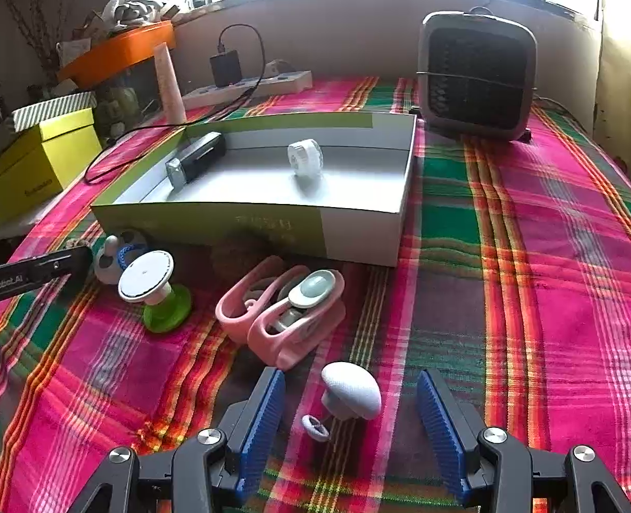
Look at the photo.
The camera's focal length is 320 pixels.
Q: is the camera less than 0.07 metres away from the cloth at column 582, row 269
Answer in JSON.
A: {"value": false}
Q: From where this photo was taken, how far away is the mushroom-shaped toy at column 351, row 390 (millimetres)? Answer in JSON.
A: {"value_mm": 99}
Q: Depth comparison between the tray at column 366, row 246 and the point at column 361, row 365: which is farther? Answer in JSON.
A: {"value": "tray at column 366, row 246"}
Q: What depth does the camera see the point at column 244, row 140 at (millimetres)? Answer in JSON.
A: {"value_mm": 301}
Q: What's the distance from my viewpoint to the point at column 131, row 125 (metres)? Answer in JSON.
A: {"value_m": 0.557}
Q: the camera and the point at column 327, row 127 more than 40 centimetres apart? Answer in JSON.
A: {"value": false}
